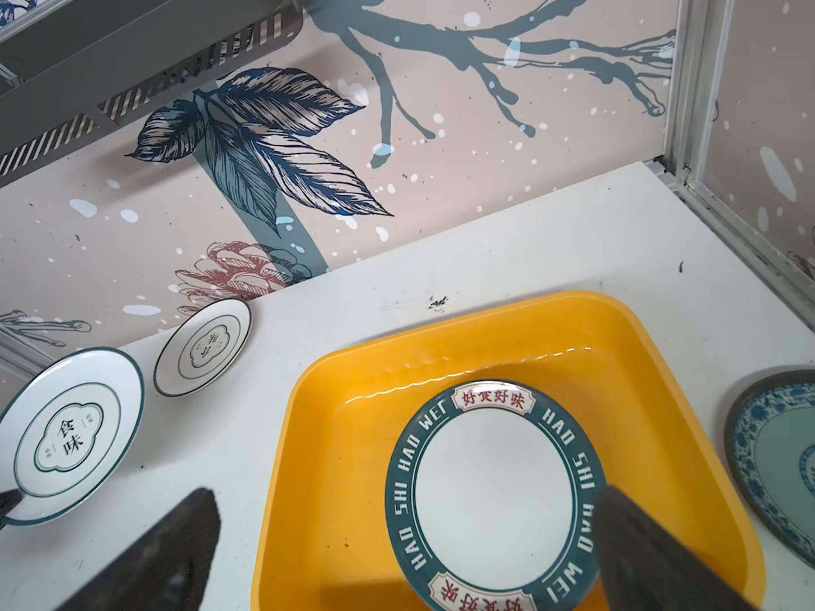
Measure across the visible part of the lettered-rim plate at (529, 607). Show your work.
Physical size ≈ 15.6 cm
Edges: (385, 496), (580, 513)
Apparent size = √((580 − 385)² + (513 − 496)²) = 196 px
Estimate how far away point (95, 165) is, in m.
0.54
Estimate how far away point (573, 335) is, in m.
0.39
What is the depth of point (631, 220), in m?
0.49
